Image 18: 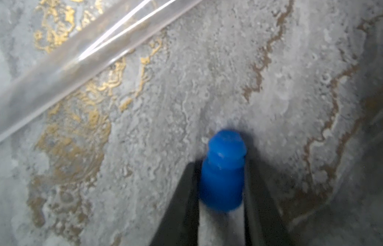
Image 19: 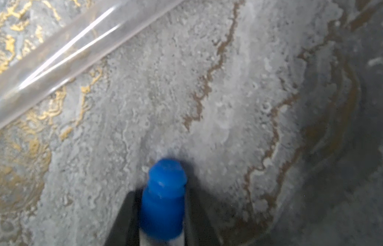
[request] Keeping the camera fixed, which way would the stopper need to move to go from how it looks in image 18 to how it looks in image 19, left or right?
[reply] left
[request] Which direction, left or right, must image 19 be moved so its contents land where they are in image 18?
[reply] right
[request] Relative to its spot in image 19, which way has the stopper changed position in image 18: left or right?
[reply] right
